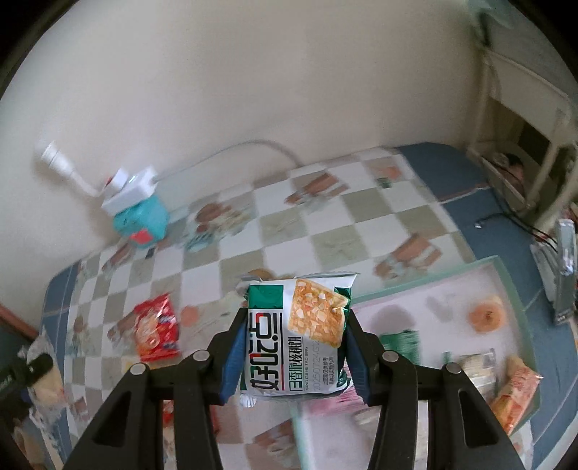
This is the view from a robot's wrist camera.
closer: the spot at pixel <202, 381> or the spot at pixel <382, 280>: spot at pixel <202, 381>
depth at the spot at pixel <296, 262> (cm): 28.6
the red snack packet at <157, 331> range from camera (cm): 23.5
